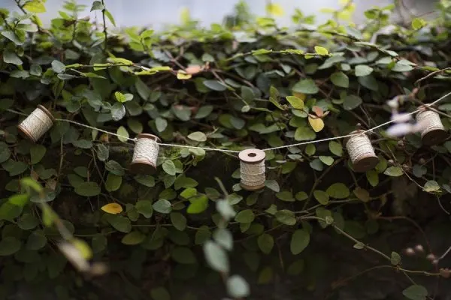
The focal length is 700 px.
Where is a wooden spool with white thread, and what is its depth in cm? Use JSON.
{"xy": [252, 169], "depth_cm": 82.9}
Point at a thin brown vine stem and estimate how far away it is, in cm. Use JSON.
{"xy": [349, 236], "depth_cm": 85.3}
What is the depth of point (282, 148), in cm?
90.0
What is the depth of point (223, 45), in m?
0.969
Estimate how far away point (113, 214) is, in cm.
87.0
